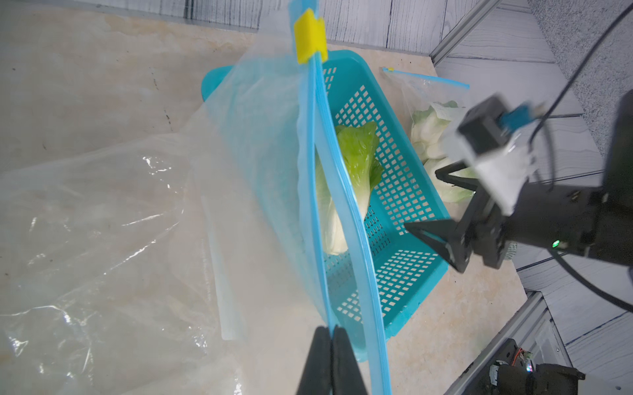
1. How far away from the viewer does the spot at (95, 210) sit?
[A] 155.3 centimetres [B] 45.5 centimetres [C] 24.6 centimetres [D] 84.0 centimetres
C
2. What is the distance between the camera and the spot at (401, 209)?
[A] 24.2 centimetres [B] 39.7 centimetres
B
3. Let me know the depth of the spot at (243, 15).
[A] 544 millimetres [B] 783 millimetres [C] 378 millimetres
C
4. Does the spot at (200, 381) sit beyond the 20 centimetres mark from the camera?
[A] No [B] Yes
B
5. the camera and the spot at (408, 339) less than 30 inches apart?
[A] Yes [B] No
A
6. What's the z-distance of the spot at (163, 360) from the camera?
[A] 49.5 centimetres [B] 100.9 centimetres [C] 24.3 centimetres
C
